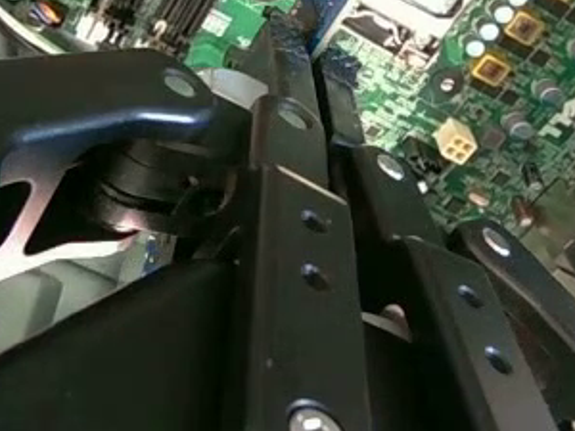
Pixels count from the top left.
Question: Camera distance of the surface at column 119, row 23? Roughly is fine.
Answer: 246 mm or so.

Question: Say the depth of the surface at column 148, row 94. Roughly is fine.
Answer: It's about 105 mm away.

Question: Need depth of the surface at column 501, row 56 from the camera. Roughly is fine.
Answer: About 264 mm from the camera.

Question: Seen from the camera, which is farther off, the surface at column 48, row 131 or the surface at column 378, row 6?
Answer: the surface at column 378, row 6

Question: How far off is the surface at column 466, row 14 from whoever took this picture? Roughly is fine.
Answer: The surface at column 466, row 14 sits about 254 mm away.

